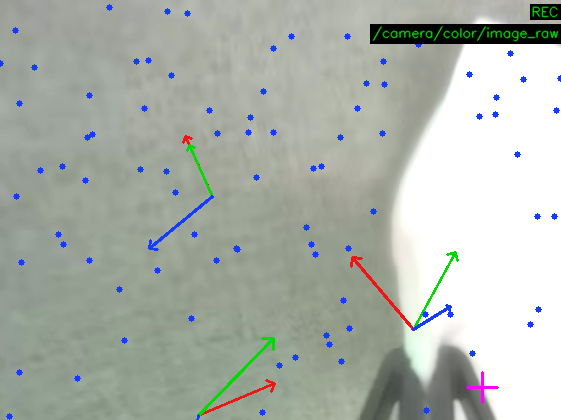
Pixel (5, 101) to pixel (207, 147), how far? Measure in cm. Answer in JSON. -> {"answer_cm": 4.6}
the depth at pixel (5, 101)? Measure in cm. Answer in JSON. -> {"answer_cm": 16.1}
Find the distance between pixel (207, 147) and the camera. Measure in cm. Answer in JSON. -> {"answer_cm": 15.9}
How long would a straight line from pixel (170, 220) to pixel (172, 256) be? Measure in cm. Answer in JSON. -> {"answer_cm": 0.9}
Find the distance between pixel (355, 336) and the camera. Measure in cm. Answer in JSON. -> {"answer_cm": 15.4}
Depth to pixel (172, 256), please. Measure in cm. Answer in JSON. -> {"answer_cm": 15.6}
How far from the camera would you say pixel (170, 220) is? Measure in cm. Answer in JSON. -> {"answer_cm": 15.7}
